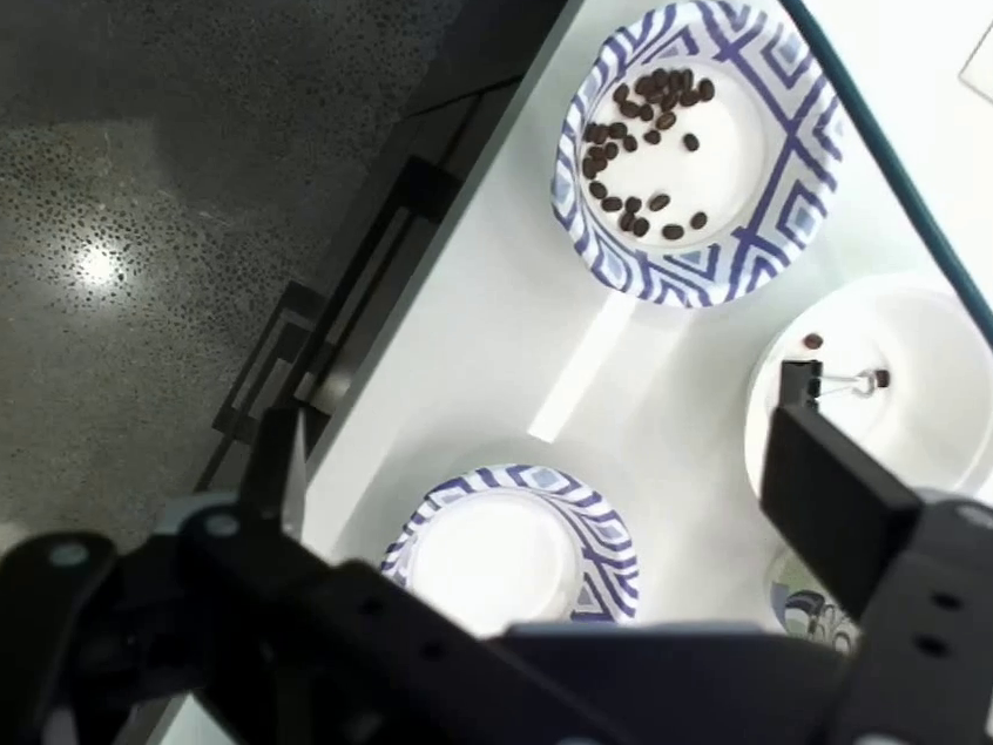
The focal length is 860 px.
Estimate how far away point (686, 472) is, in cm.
50.0
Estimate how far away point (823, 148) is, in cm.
44.3
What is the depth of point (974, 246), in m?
0.483
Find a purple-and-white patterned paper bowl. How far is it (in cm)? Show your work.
Position in the image: (755, 177)
Edges: (671, 304), (729, 5)
Size in pixels = sqrt((729 - 671)^2 + (304 - 5)^2) = 305 px
True size: about 15.1 cm
Distance = focal length * true size / size in pixels = 860 * 15.1 / 305 = 42.6 cm
